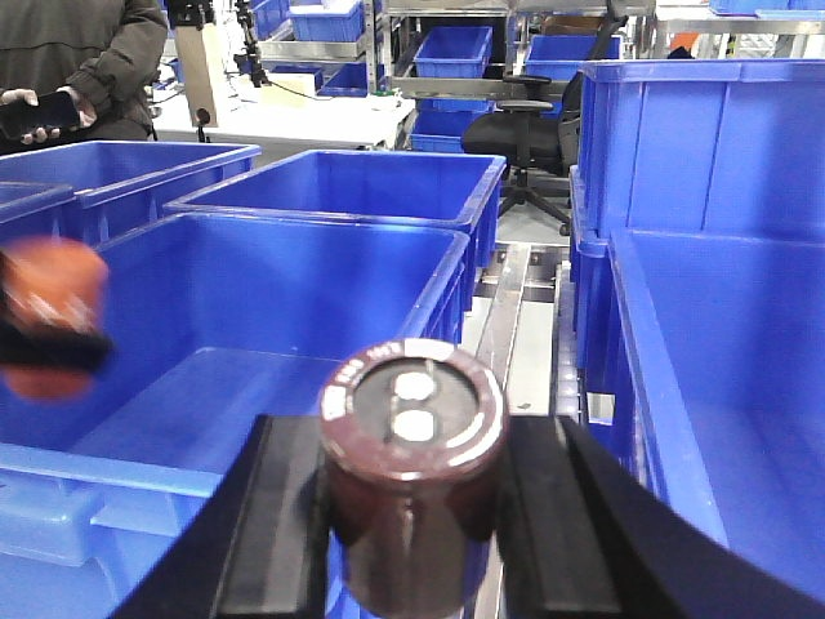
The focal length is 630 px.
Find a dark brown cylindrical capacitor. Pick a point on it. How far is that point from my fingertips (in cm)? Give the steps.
Where the fingertips would meet: at (414, 447), depth ≈ 12.0 cm
Dark brown cylindrical capacitor: at (414, 413), depth ≈ 8.8 cm
Forward = object depth - fingertip depth = 8.8 - 12.0 = -3.2 cm
Right of the fingertips ≈ 0.0 cm
Down from the fingertips ≈ -1.3 cm
Distance = √(forward² + right² + down²) = √((-3.2)² + 0.0² + (-1.3)²) = 3.5 cm
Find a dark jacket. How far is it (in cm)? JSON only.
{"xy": [98, 48], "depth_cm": 141.5}
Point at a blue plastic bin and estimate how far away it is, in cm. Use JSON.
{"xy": [233, 312], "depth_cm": 69.1}
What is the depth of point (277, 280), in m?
0.668
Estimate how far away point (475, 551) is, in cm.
7.7
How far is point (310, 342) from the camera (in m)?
0.685
